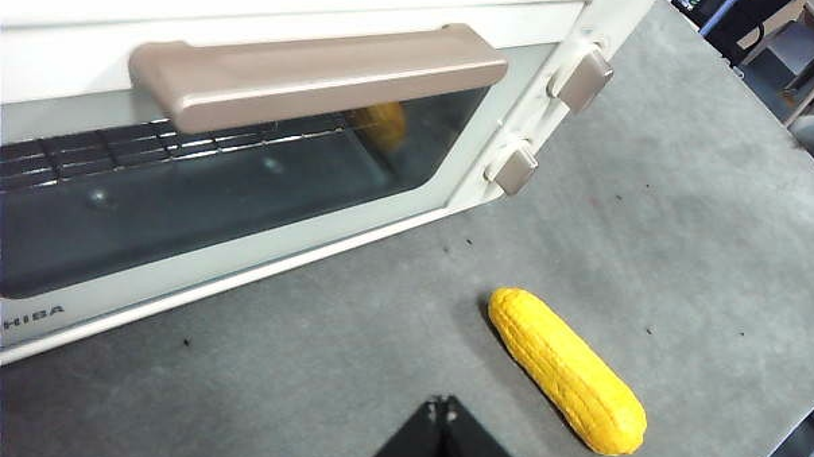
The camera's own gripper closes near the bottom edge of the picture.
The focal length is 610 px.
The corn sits 284 mm from the gripper's fingertips.
